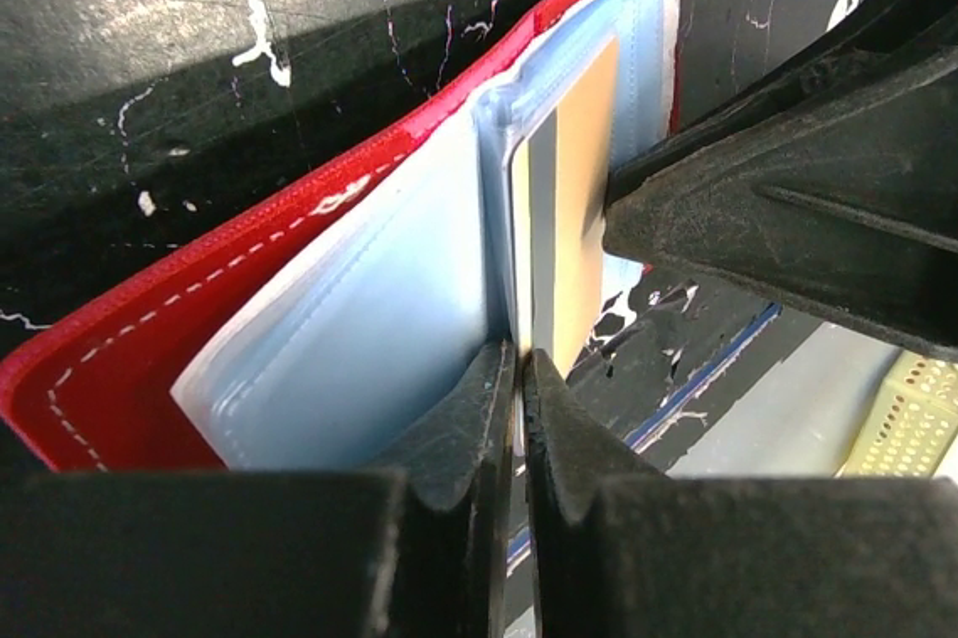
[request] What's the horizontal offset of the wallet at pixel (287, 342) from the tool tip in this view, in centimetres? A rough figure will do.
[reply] left by 4
